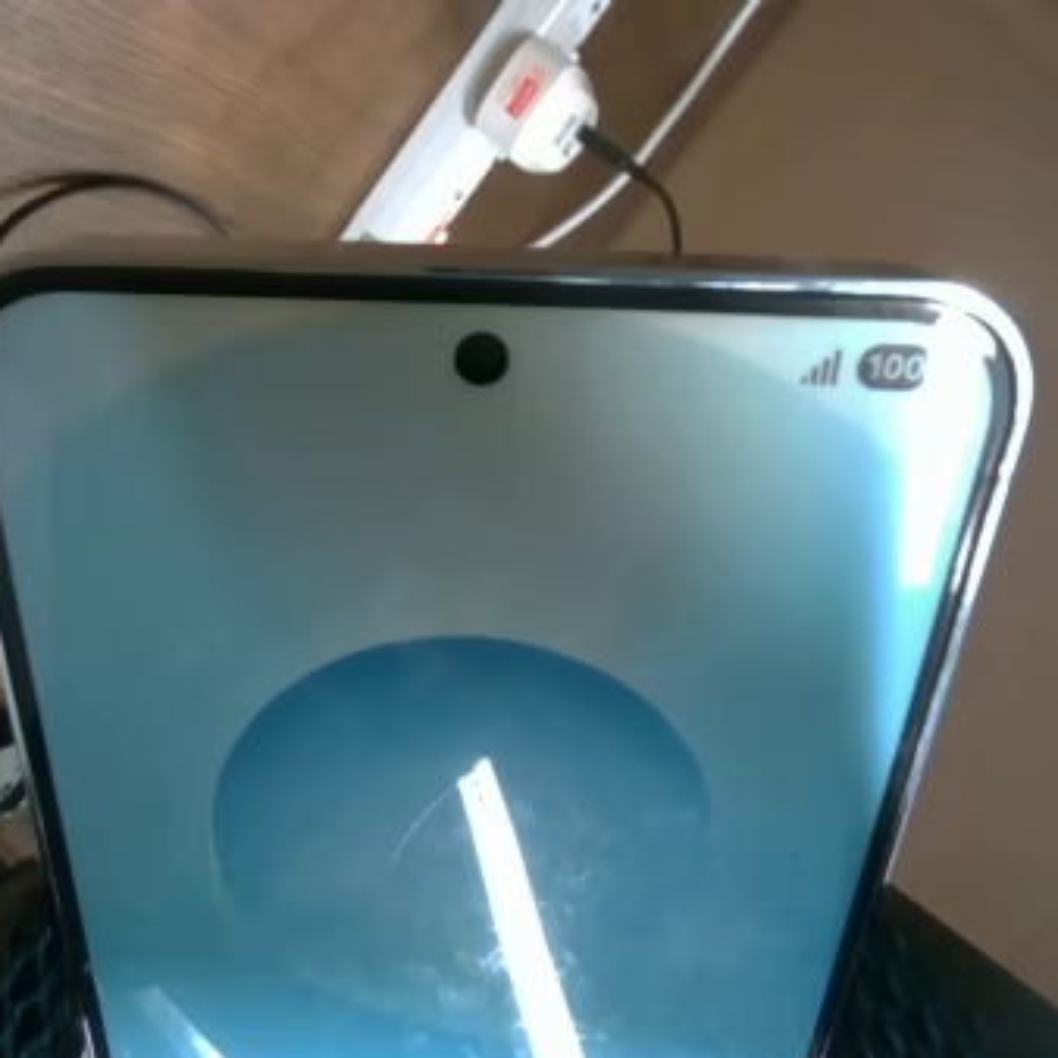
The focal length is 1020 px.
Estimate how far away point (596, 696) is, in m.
0.079
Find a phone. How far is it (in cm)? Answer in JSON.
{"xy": [483, 543], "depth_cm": 7.4}
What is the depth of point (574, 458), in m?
0.071
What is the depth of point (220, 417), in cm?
7.0
